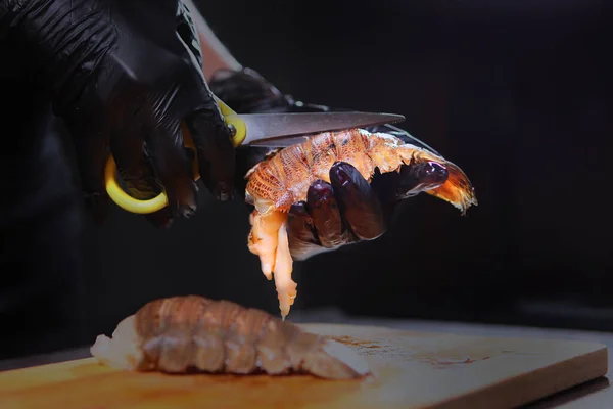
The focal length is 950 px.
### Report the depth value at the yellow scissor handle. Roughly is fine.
around 62 cm

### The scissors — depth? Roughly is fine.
around 63 cm

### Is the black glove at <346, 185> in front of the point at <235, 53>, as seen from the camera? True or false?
true

